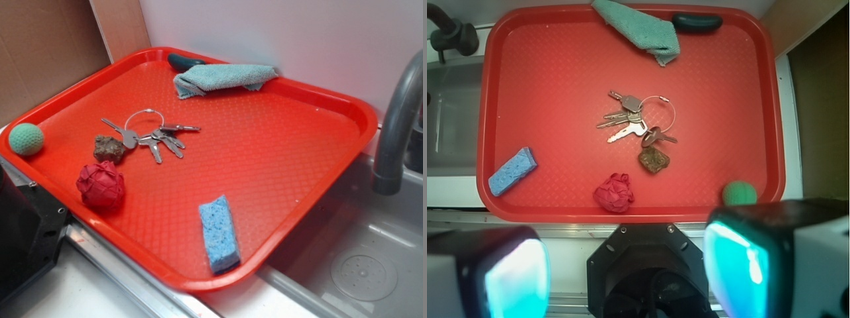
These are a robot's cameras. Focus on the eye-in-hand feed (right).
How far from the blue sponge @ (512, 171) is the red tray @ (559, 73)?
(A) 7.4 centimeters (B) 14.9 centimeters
B
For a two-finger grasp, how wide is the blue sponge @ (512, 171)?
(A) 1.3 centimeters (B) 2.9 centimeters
B
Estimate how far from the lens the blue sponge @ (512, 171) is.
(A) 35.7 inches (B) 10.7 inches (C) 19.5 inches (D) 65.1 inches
B
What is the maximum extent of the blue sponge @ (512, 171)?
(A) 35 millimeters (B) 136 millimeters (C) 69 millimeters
C
